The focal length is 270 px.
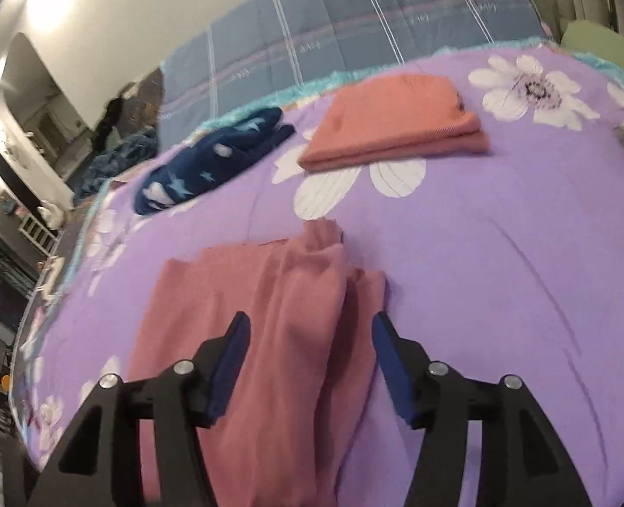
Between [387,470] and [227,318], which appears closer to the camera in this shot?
[387,470]

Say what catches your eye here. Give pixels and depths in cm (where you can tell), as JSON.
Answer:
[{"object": "pink garment", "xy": [275, 320]}, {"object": "crumpled navy starred garment", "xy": [209, 163], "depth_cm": 36.6}, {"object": "blue checked quilt", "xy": [354, 24], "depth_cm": 59.0}, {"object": "folded coral garment", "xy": [397, 124], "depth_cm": 23.9}]

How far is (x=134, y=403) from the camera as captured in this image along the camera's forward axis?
0.060 m

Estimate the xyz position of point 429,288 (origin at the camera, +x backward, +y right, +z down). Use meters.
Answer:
(-0.150, 0.071, 0.021)

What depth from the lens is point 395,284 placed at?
0.162m

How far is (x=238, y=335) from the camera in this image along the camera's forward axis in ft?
0.328

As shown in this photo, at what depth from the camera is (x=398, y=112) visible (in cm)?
26.1

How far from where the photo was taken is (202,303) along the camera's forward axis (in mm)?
230

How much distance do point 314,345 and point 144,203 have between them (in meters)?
0.564

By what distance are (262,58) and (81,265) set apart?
0.864 m

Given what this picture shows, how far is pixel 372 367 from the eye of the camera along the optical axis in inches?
5.38

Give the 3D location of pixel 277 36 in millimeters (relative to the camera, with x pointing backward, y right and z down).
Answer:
(-658, -110, -707)

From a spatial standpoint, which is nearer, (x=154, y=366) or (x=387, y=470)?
(x=387, y=470)

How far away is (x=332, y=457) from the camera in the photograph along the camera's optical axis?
0.112 metres

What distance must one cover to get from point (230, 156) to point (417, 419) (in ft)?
1.253

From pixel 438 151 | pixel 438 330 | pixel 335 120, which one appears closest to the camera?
pixel 438 330

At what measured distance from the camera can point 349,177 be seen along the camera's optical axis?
238mm

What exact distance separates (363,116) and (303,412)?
298mm
